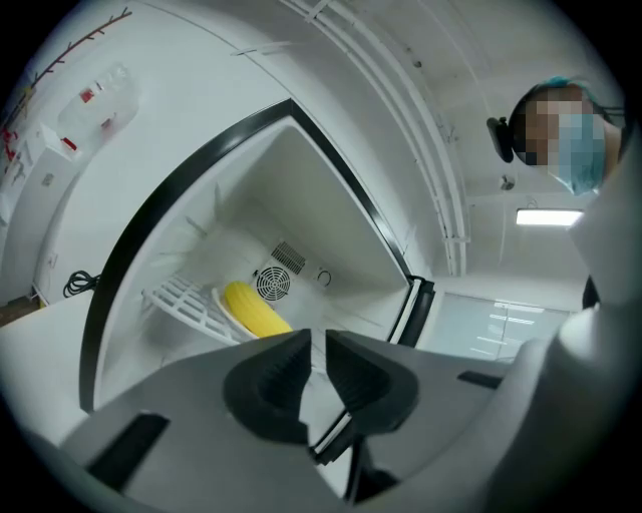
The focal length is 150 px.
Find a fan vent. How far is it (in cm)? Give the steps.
Location: (273, 282)
Endpoints: (256, 284), (289, 284)
Apparent size = 289 − 256 = 33 px
True size ≈ 7.9 cm
Depth = focal length × true size / apparent size = 150 × 7.9 / 33 = 35.9 cm
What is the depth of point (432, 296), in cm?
28.2
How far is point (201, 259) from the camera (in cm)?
25.5
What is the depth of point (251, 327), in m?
0.19
